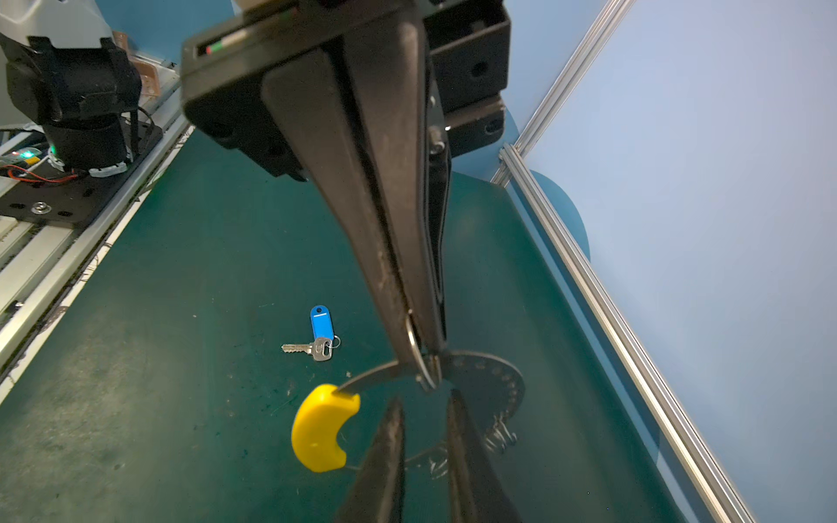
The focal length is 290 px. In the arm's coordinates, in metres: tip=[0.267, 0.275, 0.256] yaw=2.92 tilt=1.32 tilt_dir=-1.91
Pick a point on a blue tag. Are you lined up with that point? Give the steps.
Blue tag: at (321, 318)
Going straight down, the gripper lands at: (417, 406)
Gap right in the picture: about -0.017 m
Gap up in the picture: about 0.168 m
Picture right, in the arm's axes = (cos(yaw), sin(yaw)) = (cos(2.92), sin(2.92)) = (-0.976, 0.220)
Picture up, in the arm's axes = (-sin(yaw), cos(yaw)) = (-0.220, -0.976)
Move = gap right * picture right + gap up * picture up = -0.017 * (-0.976, 0.220) + 0.168 * (-0.220, -0.976) = (-0.020, -0.168) m
Target = tip + move = (0.267, 0.275) + (-0.020, -0.168) = (0.247, 0.107) m
Length of the move = sqrt((-0.020)^2 + (-0.168)^2) = 0.169 m
Lined up (within 0.02 m)? 0.169 >= 0.02, so no
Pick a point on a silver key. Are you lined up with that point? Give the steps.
Silver key: at (318, 349)
Going straight down, the gripper lands at: (417, 406)
Gap right in the picture: about -0.011 m
Gap up in the picture: about 0.132 m
Picture right, in the arm's axes = (cos(yaw), sin(yaw)) = (cos(2.92), sin(2.92)) = (-0.976, 0.220)
Picture up, in the arm's axes = (-sin(yaw), cos(yaw)) = (-0.220, -0.976)
Move = gap right * picture right + gap up * picture up = -0.011 * (-0.976, 0.220) + 0.132 * (-0.220, -0.976) = (-0.018, -0.131) m
Target = tip + move = (0.267, 0.275) + (-0.018, -0.131) = (0.249, 0.144) m
Length of the move = sqrt((-0.018)^2 + (-0.131)^2) = 0.132 m
Lined up (within 0.02 m)? 0.132 >= 0.02, so no
